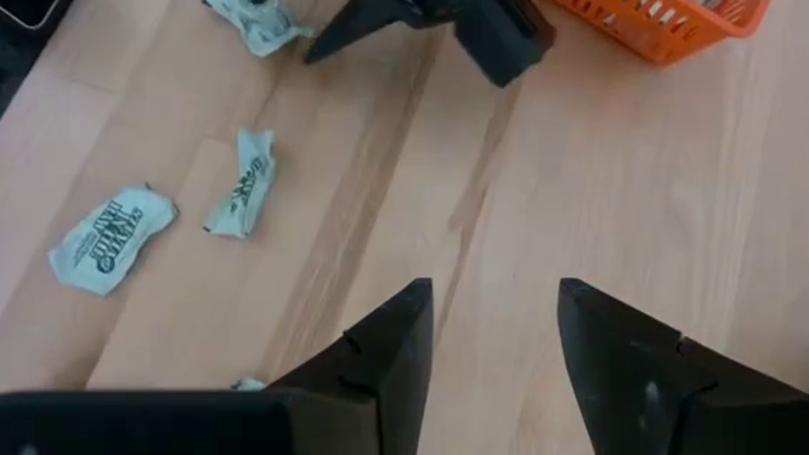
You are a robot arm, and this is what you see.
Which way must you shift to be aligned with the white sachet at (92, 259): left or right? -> left
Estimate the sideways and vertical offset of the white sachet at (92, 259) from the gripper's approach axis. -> 0.173 meters to the left, 0.035 meters down
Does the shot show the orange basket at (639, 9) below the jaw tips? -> no
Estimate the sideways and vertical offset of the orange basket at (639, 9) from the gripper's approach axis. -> 0.081 meters to the right, 0.073 meters up
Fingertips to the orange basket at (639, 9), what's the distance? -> 0.185 meters
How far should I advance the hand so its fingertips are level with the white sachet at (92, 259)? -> 0.092 meters
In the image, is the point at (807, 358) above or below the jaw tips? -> below
